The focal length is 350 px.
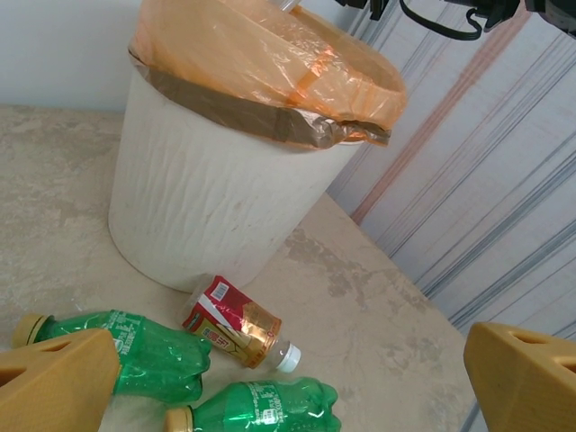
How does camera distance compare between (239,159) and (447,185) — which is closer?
(239,159)

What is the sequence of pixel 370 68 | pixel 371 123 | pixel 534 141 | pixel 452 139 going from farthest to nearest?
pixel 452 139, pixel 534 141, pixel 370 68, pixel 371 123

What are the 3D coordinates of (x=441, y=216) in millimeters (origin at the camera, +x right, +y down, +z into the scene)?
(312, 5, 695)

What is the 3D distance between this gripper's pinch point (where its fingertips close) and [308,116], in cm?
20.1

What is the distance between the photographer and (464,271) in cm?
67.5

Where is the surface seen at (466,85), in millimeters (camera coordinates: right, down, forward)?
(336, -236, 642)

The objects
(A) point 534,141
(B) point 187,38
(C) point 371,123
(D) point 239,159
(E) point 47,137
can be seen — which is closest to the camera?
(B) point 187,38

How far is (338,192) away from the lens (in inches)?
33.52

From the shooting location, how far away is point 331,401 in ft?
1.09

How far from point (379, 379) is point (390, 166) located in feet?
1.47

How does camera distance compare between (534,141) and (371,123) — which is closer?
(371,123)

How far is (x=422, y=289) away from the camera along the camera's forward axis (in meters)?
0.73

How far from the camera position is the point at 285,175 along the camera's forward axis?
0.31 metres

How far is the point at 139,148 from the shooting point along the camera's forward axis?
32.7 centimetres

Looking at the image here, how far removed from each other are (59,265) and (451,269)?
65.7 cm

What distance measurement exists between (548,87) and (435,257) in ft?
1.15

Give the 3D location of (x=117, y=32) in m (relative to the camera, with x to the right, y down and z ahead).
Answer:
(-0.264, -0.286, 0.548)

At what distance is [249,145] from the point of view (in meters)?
0.28

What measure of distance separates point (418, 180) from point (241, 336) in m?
0.52

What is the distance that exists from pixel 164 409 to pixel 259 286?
198 mm

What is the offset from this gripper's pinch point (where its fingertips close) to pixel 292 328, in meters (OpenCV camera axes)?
(0.010, 0.114, 0.360)

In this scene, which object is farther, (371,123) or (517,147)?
(517,147)

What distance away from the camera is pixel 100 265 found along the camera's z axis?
0.39 metres

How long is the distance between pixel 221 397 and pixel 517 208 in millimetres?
581

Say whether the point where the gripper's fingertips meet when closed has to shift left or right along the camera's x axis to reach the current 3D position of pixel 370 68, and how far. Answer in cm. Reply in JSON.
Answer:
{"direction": "right", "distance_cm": 10.2}

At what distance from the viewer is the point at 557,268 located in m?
0.58

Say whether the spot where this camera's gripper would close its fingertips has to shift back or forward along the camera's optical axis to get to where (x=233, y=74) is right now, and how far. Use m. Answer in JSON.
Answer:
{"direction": "forward", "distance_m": 0.155}
